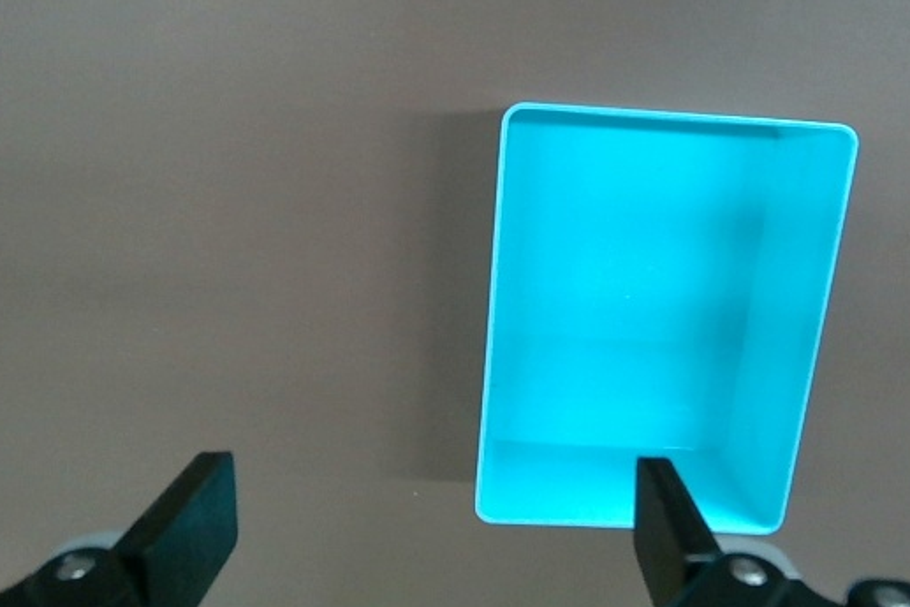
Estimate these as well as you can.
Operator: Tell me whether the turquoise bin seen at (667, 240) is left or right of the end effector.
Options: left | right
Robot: right
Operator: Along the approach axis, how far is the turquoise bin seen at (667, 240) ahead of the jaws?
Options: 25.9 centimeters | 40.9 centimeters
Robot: 40.9 centimeters
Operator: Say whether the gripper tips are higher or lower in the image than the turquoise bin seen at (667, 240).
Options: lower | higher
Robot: lower
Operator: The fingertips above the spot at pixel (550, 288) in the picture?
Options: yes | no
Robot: no
